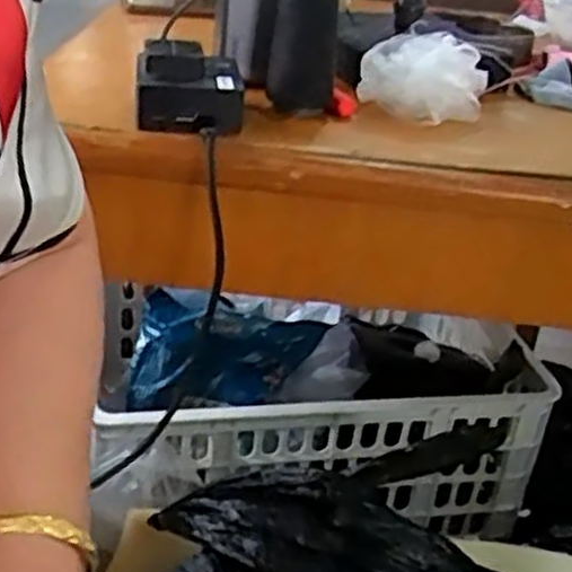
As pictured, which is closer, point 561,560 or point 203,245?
point 203,245

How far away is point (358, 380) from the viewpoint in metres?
0.922

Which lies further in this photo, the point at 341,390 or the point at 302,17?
the point at 341,390

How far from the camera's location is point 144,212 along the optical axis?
2.008 feet

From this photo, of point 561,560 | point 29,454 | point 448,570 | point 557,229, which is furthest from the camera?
point 561,560

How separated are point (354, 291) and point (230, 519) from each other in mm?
214

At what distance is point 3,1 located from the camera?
0.730 ft

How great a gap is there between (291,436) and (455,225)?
36.3 centimetres

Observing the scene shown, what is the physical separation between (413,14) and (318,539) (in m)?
0.409

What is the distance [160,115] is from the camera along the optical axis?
0.558m

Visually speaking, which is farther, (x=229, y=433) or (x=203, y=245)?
(x=229, y=433)

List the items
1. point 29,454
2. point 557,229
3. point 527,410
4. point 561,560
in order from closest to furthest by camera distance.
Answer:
point 29,454 < point 557,229 < point 561,560 < point 527,410

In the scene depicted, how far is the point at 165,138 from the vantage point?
1.858 feet

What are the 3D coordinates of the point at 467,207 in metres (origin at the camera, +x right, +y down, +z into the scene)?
(0.121, -0.053, 0.575)

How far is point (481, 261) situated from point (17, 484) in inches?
14.55

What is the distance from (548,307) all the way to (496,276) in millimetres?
44

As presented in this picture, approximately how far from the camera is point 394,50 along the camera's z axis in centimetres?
63.4

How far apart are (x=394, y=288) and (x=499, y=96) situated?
228 millimetres

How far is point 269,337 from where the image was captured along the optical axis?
2.873 feet

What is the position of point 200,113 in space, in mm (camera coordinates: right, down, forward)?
(-56, -113, 563)

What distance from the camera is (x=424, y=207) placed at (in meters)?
0.579

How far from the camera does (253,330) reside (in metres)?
0.870

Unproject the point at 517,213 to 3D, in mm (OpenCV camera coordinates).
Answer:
(153, -48, 571)
